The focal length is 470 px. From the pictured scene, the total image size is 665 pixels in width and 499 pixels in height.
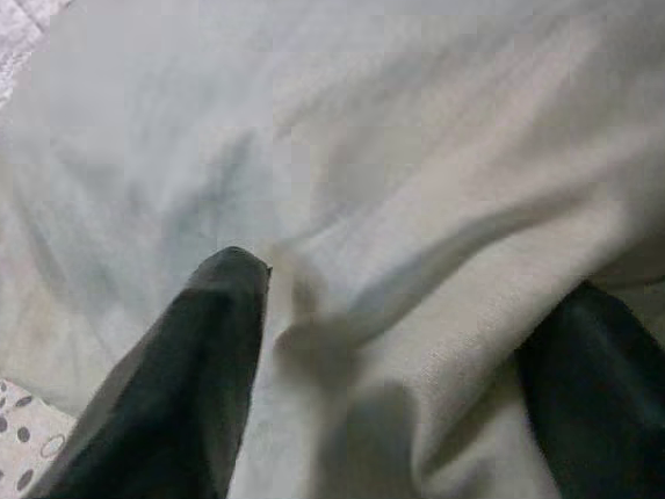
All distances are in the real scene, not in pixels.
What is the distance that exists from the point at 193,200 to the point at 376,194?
5.0 centimetres

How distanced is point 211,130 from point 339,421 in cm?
7.3

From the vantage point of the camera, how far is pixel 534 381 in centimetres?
7.9

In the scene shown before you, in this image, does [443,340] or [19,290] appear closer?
[443,340]

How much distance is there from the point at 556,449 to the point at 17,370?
0.873 feet

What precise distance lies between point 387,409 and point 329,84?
0.066 metres

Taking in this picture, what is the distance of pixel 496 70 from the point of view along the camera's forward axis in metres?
0.082

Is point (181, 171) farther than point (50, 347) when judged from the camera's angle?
No

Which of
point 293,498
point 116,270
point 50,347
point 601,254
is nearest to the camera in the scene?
point 601,254

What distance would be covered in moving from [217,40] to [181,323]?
0.081 metres

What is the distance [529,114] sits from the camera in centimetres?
7.7

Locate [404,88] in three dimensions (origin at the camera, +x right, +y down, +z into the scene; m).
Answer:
(0.014, -0.031, 0.091)

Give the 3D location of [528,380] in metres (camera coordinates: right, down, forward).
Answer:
(0.034, 0.023, 0.081)

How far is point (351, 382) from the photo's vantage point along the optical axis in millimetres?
97

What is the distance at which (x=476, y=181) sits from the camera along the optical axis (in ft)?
0.264

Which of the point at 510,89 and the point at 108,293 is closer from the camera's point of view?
the point at 510,89

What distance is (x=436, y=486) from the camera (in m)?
0.080

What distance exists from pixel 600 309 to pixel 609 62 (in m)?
0.039

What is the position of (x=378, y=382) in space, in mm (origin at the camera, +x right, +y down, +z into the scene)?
(9, 25, 90)

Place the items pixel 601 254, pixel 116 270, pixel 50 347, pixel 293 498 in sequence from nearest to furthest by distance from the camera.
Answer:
1. pixel 601 254
2. pixel 293 498
3. pixel 116 270
4. pixel 50 347

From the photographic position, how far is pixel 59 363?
0.810 ft

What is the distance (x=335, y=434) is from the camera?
9.7 centimetres

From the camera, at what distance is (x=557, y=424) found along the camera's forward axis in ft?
0.242
